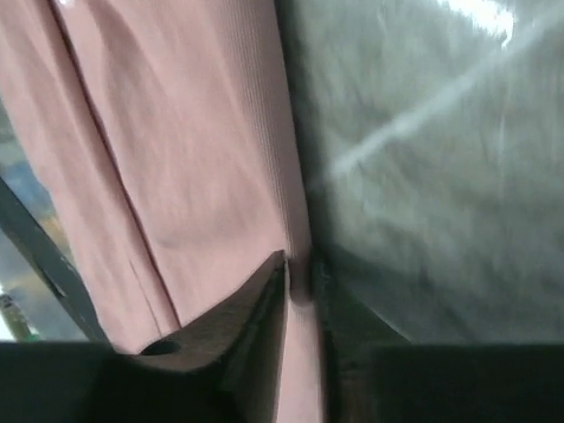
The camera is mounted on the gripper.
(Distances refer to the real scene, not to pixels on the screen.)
point-to-point distance the point at (268, 2)–the point at (277, 247): 75 millimetres
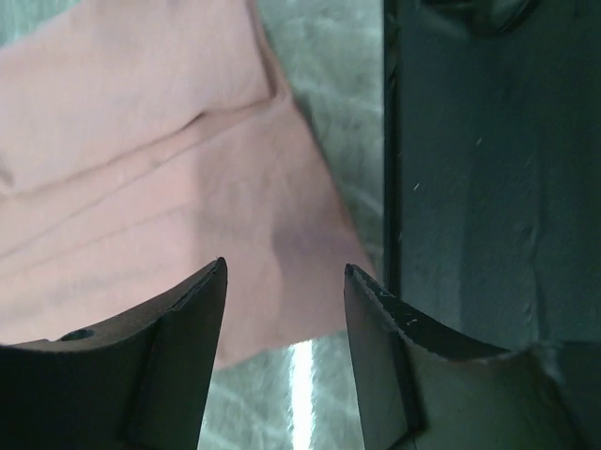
point-to-point distance the point at (428, 310)–the point at (544, 352): 161 millimetres
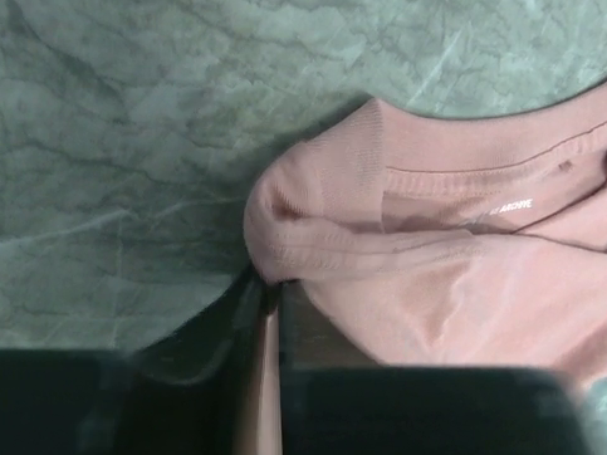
point-to-point distance the point at (446, 74)–the point at (77, 40): 109 millimetres
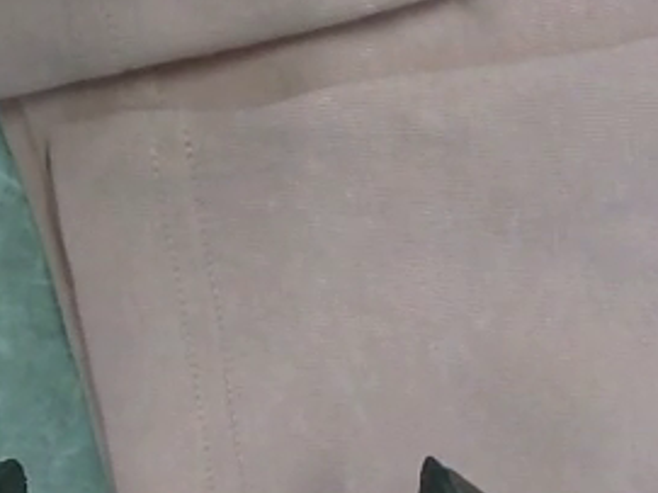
point-to-point distance the point at (613, 258)–the point at (622, 445): 39 millimetres
